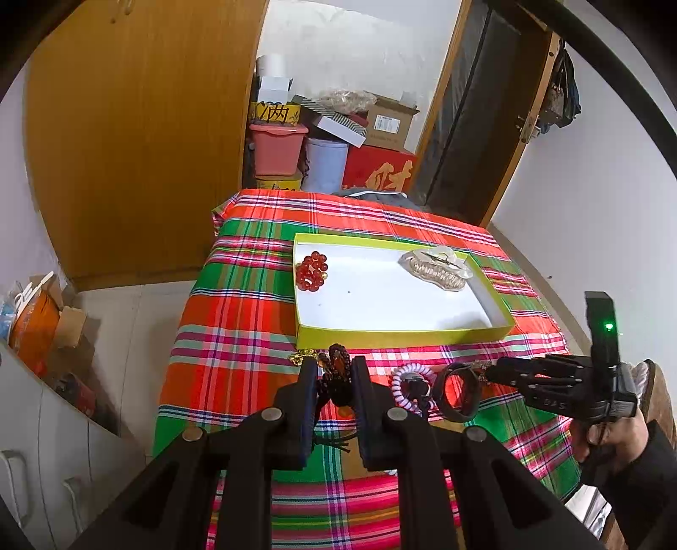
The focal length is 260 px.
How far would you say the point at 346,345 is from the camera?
0.24 meters

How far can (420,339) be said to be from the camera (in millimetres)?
250

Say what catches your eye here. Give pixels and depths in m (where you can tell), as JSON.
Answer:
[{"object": "dark bead bracelet", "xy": [337, 375]}, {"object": "tray", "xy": [402, 337], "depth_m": 0.242}, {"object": "red bead bracelet", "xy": [312, 271]}]

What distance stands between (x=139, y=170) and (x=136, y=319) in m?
0.51

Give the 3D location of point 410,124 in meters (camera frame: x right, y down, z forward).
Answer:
(0.363, -0.835, 1.036)

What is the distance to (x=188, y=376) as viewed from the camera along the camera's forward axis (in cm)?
19.0

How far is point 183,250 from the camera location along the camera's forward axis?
782 millimetres

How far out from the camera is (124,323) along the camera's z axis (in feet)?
2.26

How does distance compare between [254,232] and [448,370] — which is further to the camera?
[254,232]

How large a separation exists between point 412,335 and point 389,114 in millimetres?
1143

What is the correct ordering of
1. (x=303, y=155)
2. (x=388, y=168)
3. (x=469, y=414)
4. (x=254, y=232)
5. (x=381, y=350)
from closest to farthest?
(x=469, y=414) < (x=381, y=350) < (x=254, y=232) < (x=303, y=155) < (x=388, y=168)

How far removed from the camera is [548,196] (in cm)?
130.0

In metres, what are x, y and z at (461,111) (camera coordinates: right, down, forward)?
(0.902, -1.318, 1.354)

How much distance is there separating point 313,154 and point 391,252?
81.7 cm

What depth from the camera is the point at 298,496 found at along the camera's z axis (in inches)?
5.73

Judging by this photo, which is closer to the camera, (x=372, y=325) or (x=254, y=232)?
(x=372, y=325)

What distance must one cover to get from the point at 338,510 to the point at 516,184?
88.86 inches

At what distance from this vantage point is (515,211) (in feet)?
5.33
